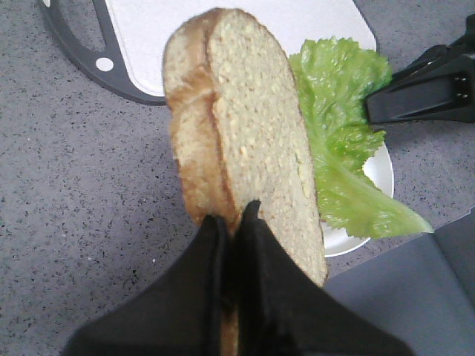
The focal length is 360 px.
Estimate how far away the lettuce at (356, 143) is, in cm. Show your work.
Physical size ≈ 15.1 cm
Edge pixels: (329, 39), (380, 237)
Size in the image = √((380 − 329)² + (237 − 39)²) = 204 px
Depth = focal length × physical size ÷ size in the image = 360 × 15.1 ÷ 204 = 26.6 cm
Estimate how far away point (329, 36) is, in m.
0.438
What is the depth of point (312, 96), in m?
0.281
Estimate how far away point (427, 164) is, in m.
0.401
